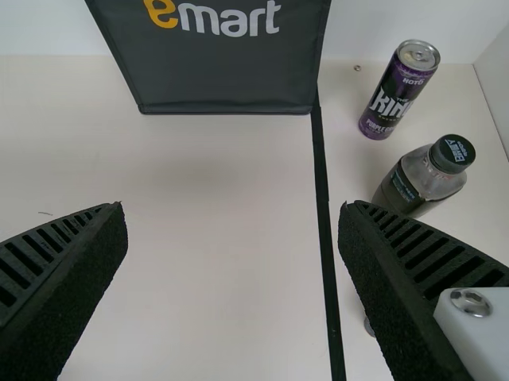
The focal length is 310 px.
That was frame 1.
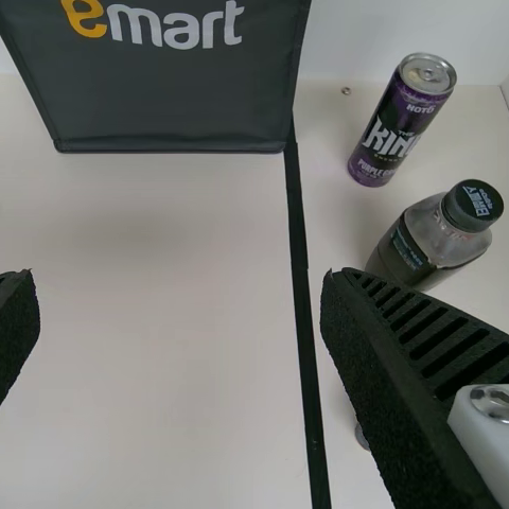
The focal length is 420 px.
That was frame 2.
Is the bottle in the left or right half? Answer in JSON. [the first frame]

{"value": "right"}

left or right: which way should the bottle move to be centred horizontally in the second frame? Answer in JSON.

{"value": "left"}

